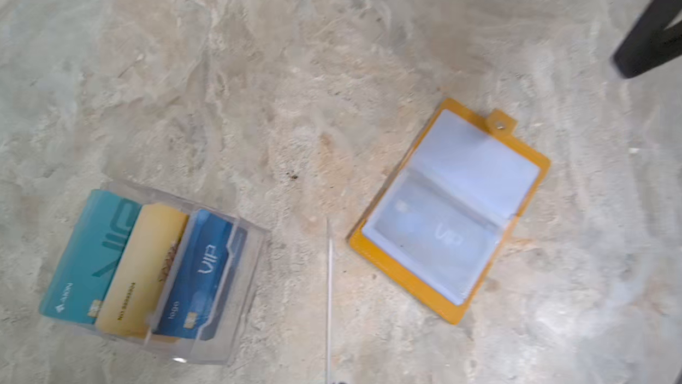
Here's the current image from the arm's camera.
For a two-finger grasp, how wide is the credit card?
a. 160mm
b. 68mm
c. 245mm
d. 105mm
b
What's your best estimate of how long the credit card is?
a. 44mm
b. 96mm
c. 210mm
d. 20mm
b
